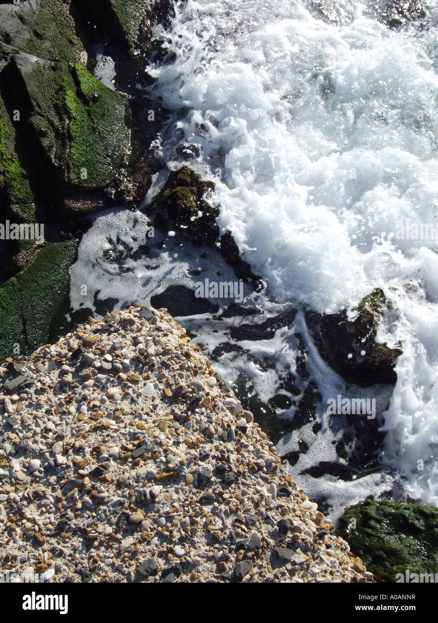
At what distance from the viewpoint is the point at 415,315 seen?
6887 millimetres

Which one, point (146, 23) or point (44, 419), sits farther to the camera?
point (146, 23)

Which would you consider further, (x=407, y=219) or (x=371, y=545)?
(x=407, y=219)

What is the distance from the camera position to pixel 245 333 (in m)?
7.07

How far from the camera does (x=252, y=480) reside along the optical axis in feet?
17.6

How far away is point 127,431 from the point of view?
5.38 metres

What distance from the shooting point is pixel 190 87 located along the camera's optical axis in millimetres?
8977

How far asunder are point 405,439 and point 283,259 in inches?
131

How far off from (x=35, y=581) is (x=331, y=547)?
10.8ft

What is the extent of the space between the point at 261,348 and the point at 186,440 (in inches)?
84.4

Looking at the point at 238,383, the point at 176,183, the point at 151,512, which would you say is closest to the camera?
the point at 151,512

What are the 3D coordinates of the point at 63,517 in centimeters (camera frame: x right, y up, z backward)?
(-170, -225, -486)

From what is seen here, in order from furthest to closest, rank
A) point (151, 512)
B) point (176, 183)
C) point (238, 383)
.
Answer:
point (176, 183) → point (238, 383) → point (151, 512)

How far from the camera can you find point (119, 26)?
9086mm

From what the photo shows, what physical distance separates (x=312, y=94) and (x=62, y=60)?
4864 mm

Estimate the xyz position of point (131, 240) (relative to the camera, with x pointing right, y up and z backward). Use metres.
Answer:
(-1.53, 1.24, -7.79)

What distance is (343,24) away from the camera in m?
9.88

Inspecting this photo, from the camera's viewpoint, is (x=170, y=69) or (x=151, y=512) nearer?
(x=151, y=512)

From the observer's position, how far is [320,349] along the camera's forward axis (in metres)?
6.93

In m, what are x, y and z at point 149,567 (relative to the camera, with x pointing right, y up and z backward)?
(-0.72, -2.63, -4.57)

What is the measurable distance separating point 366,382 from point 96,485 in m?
4.09

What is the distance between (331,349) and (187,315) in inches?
91.5

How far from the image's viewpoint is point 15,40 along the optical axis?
7680 mm
